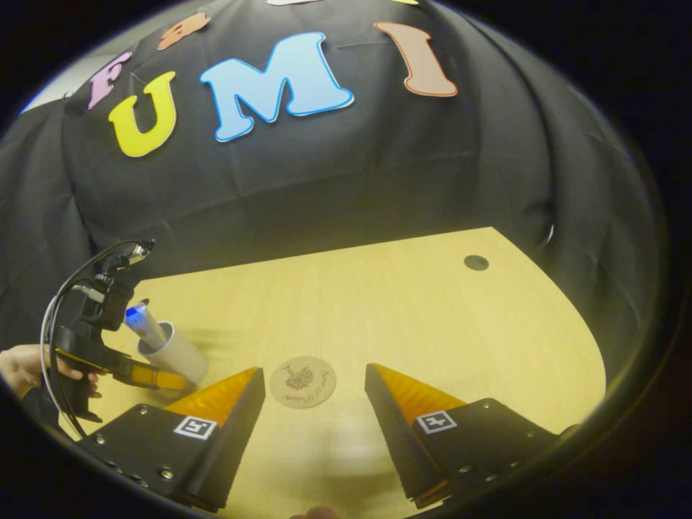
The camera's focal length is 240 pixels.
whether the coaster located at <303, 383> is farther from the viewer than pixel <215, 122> nope
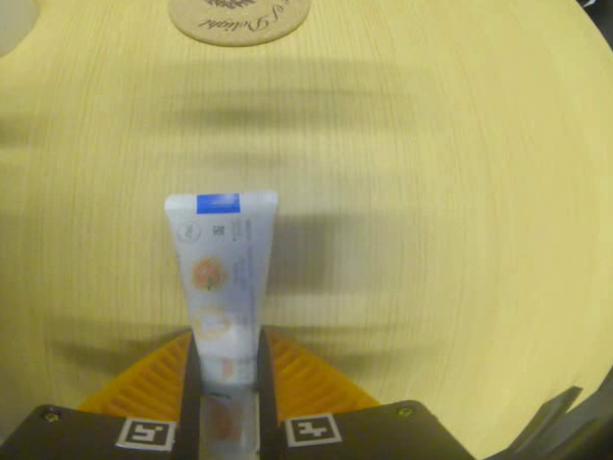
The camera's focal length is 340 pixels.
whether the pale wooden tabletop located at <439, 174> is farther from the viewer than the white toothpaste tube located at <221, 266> yep
